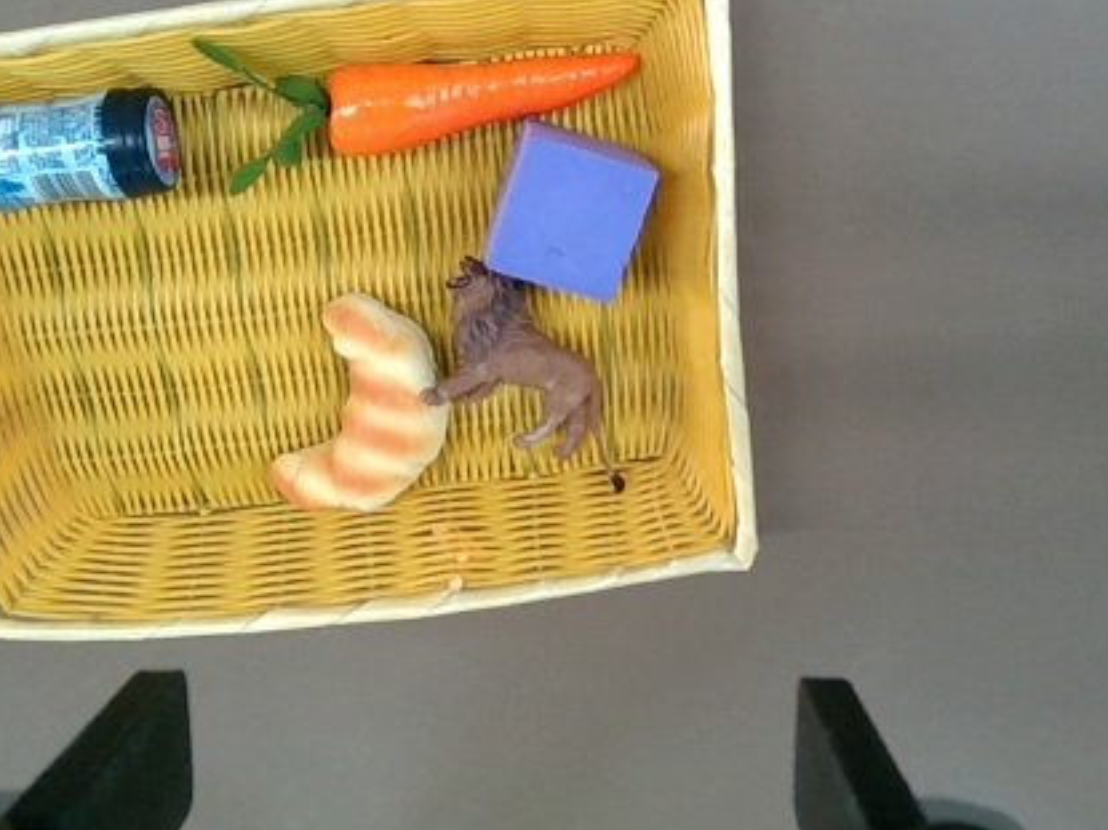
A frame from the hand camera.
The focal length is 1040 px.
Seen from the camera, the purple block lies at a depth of 44.4 centimetres.
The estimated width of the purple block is 6.0 centimetres.
